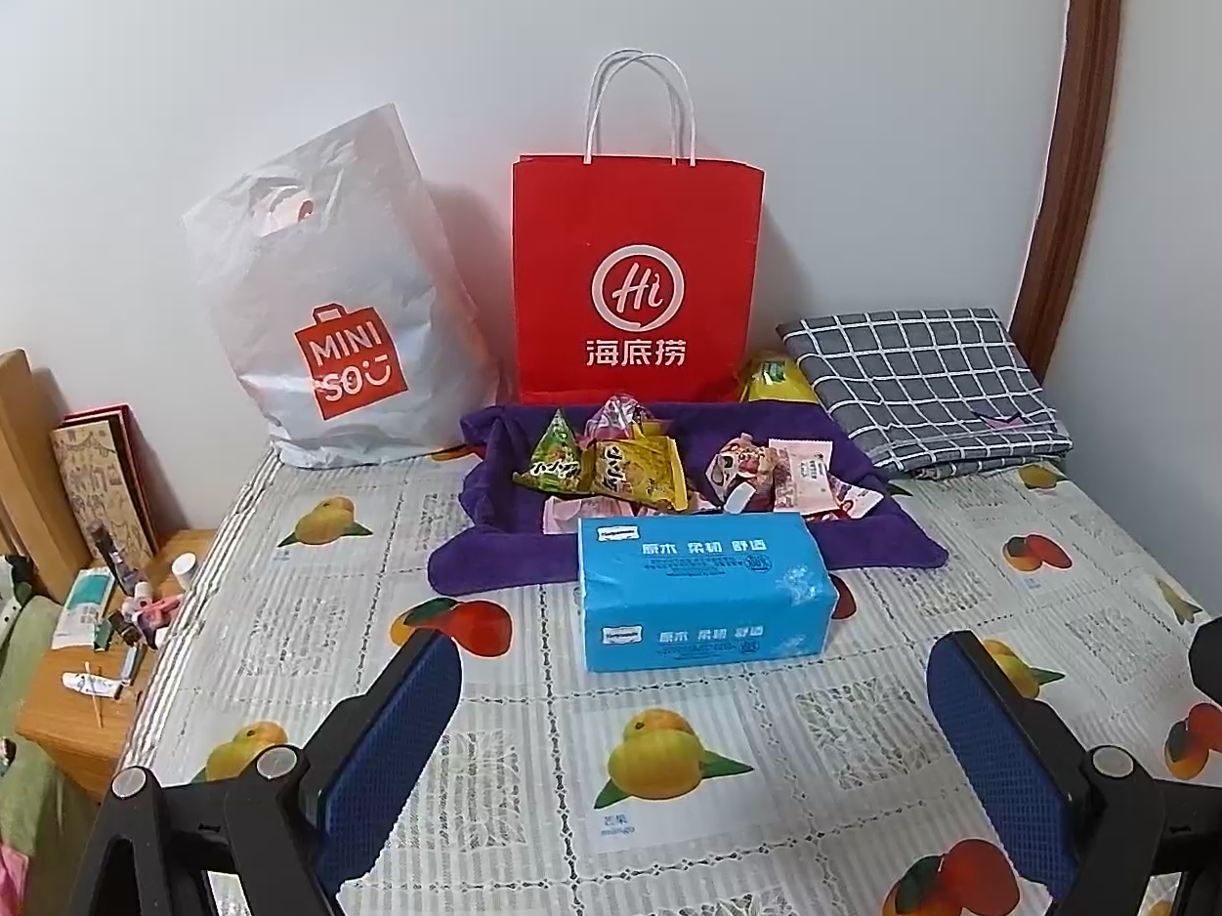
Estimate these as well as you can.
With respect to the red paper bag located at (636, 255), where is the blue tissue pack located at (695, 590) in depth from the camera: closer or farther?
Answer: Closer
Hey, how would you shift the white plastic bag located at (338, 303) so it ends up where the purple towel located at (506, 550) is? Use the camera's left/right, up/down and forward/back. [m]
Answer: 0.169 meters right / 0.195 meters down / 0.029 meters back
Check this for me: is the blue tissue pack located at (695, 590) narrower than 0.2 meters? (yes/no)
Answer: Yes
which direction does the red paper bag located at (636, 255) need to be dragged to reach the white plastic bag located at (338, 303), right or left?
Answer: Left
